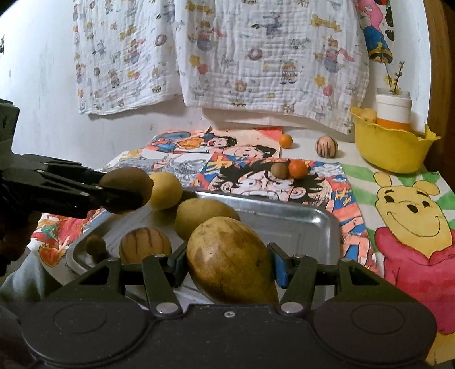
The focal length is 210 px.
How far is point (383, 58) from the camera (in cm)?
33.4
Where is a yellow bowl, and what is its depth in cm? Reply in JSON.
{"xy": [398, 151], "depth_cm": 29.2}
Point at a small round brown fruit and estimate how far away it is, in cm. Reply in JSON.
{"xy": [280, 171], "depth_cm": 34.5}
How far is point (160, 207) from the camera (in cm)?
28.8
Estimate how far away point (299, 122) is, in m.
0.503
